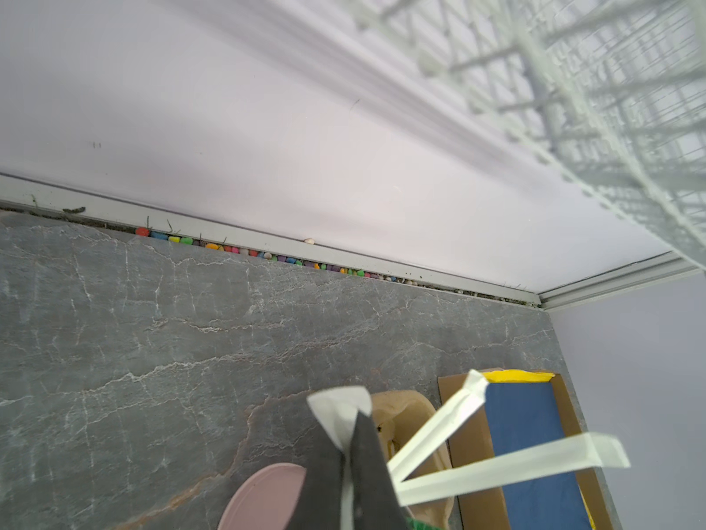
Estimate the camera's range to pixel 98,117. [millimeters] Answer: Somewhere near 192 mm.
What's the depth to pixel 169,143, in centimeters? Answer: It's about 21.7 cm away.
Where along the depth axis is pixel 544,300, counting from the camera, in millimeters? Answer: Its depth is about 681 mm.
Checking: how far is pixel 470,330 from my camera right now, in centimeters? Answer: Its depth is about 45.9 cm.
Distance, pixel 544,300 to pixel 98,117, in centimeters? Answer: My estimate is 78.7 cm.
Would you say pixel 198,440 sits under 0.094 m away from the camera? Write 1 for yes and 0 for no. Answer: 0
